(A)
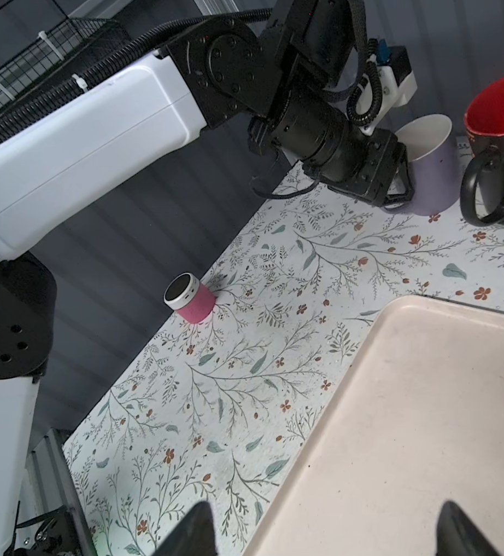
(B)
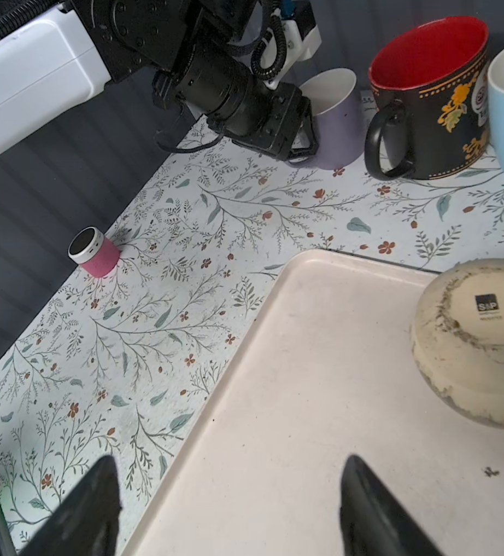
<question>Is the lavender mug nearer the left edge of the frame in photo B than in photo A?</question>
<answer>Yes.</answer>
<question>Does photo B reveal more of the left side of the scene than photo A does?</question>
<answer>No.</answer>
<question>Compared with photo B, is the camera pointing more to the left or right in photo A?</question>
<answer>Left.</answer>
